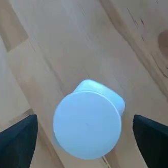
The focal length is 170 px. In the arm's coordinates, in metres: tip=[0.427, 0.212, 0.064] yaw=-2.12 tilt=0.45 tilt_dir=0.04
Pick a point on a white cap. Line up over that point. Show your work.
White cap: at (87, 125)
Spot straight below the gripper: (88, 120)
Error right in the picture ≈ 0.002 m
Error up in the picture ≈ 0.000 m
Picture right, in the arm's axes = (cos(yaw), sin(yaw)) = (cos(-2.12), sin(-2.12)) = (-0.522, -0.853)
Picture up, in the arm's axes = (-sin(yaw), cos(yaw)) = (0.853, -0.522)
Move = error right × picture right + error up × picture up = 0.002 × (-0.522, -0.853) + 0.000 × (0.853, -0.522) = (-0.001, -0.002) m
New position = tip + move = (0.427, 0.212) + (-0.001, -0.002) = (0.426, 0.210) m
Length of the move = √((-0.001)² + (-0.002)²) = 0.002 m
Lined up to begin with (within 0.02 m)? 0.002 < 0.02, so yes
